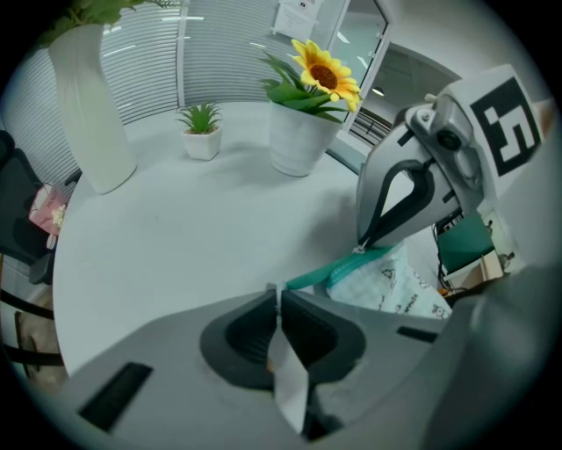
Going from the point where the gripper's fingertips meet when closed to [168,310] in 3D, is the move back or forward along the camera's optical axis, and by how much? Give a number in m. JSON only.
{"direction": "back", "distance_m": 0.032}

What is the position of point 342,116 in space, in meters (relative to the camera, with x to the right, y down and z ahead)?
(0.844, -1.478, 1.401)

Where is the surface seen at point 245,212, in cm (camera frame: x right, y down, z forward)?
(-4.0, -1.5, 15.1)

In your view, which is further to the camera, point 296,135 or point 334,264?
point 296,135

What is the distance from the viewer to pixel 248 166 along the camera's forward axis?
0.653ft

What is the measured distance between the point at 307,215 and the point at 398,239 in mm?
105

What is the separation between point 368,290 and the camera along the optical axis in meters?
0.11

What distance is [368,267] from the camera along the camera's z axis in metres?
0.11

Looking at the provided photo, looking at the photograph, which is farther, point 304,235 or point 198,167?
point 198,167

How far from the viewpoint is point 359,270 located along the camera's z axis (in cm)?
11.1

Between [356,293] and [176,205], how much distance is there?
8.71 inches

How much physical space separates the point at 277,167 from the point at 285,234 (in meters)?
0.12

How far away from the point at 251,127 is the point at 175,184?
0.26 metres

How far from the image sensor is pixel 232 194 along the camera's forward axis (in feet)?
0.53

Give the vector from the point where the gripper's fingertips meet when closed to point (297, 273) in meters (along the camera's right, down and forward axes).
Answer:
(0.009, -0.006, 0.014)

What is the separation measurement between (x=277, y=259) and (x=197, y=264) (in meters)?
0.08

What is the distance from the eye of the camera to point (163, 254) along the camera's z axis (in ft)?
0.33

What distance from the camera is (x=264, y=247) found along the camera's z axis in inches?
5.20

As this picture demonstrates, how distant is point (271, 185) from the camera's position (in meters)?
0.19

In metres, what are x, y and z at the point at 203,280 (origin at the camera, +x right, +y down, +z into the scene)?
(-0.066, 0.048, 0.100)

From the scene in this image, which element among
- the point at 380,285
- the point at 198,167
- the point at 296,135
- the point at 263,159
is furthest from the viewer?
the point at 263,159

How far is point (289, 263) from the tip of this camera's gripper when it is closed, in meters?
0.02

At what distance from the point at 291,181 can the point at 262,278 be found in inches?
5.82

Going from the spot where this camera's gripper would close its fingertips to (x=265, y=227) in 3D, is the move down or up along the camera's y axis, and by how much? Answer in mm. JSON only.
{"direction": "up", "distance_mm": 51}

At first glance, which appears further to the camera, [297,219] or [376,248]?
[297,219]

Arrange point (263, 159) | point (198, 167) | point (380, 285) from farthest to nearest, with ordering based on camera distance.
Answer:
1. point (263, 159)
2. point (198, 167)
3. point (380, 285)

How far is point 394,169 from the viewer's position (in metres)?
0.08
